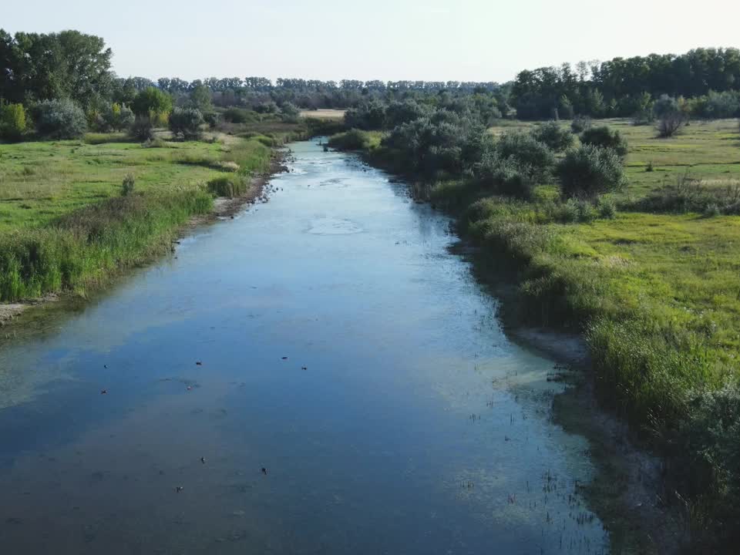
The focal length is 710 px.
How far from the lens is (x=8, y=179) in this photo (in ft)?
145

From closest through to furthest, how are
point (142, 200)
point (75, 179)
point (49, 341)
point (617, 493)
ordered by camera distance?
point (617, 493), point (49, 341), point (142, 200), point (75, 179)

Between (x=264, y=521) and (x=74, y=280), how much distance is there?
55.0ft

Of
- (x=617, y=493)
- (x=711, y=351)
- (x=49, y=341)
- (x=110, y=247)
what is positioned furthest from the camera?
(x=110, y=247)

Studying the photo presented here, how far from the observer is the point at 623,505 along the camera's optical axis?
42.7ft

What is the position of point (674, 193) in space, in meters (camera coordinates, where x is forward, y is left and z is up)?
(38.59, -16.21, 4.50)

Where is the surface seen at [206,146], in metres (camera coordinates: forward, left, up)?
(75.16, 17.64, 14.15)

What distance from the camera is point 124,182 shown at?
4149cm

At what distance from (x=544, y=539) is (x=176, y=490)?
6.78 m

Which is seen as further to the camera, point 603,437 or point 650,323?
point 650,323

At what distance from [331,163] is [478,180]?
3055 cm

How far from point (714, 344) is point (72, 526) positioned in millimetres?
14331

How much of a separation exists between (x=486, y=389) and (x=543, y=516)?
567cm

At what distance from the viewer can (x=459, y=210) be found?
144 feet

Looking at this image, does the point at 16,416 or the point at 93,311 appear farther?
the point at 93,311

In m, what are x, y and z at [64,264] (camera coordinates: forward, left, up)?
(26.10, 11.54, 0.51)

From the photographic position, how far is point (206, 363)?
65.3 ft

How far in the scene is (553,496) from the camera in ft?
44.1

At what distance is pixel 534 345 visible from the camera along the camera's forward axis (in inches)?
836

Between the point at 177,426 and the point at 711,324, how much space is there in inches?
524

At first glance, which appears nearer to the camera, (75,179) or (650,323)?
(650,323)

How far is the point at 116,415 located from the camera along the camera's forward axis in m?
16.5

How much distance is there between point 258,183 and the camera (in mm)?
55790
